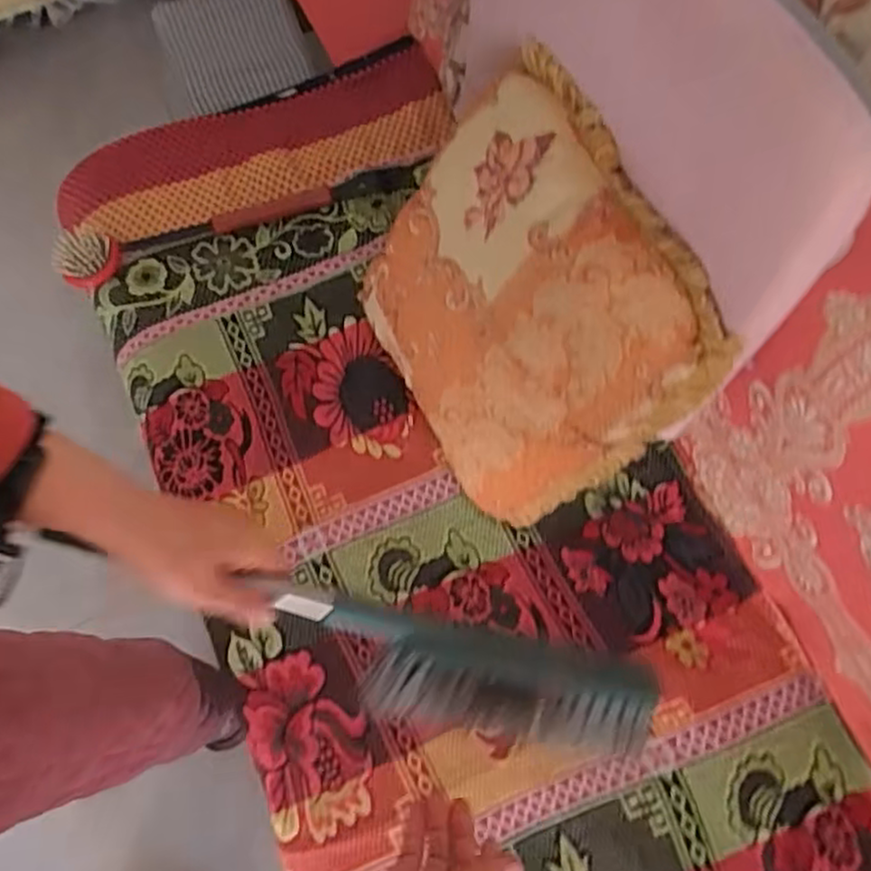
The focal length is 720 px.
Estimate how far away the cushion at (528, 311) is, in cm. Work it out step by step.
Edges: (433, 159), (638, 457)
Real span ≈ 34.8 cm
Apparent span = √((638 − 433)² + (457 − 159)²) = 362 px
Depth = focal length × real span / apparent span = 720 × 34.8 / 362 = 69.2 cm
